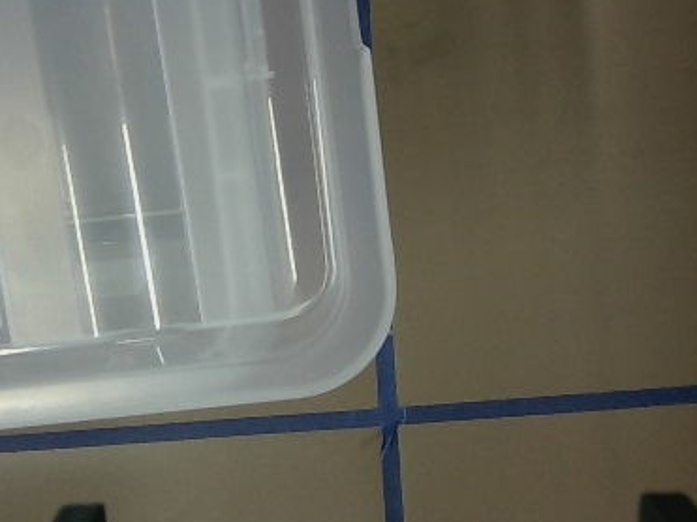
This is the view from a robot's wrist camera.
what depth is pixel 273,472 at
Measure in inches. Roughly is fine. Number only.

19

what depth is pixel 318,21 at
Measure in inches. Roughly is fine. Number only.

10

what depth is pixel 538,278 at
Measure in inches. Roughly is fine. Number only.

18

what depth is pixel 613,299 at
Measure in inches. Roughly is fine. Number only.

18

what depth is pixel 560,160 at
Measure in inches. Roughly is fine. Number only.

17

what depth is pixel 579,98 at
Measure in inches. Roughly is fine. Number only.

17

